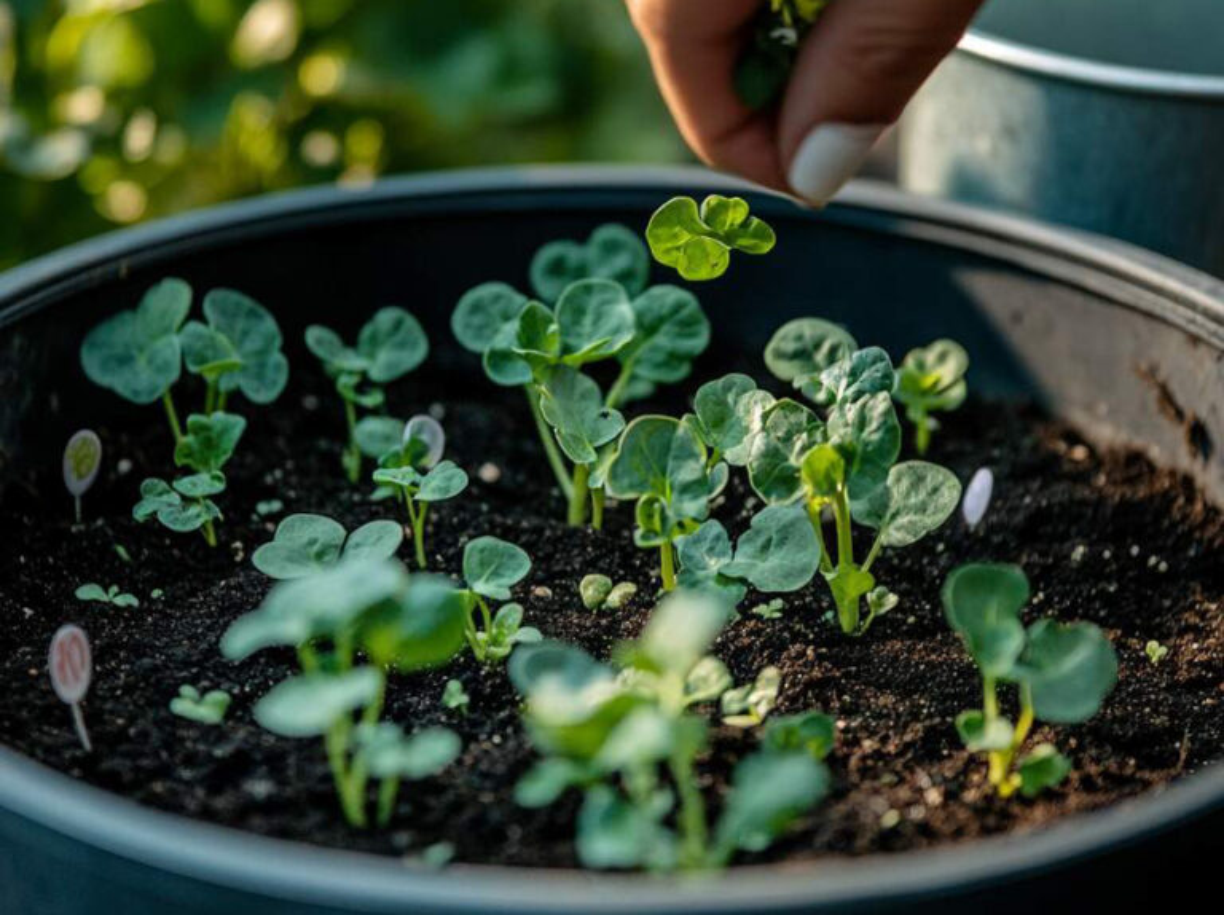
### Not the length, the width: how wide is the thin stem at pixel (549,443) in millimeters?
3 mm

### Not the length, the width: how wide is the green seedling at pixel (654,748) in millimeters?
50 mm

### Not the length, the width: how wide is the plastic plant marker at pixel (72,673) in millimeters?
7 mm

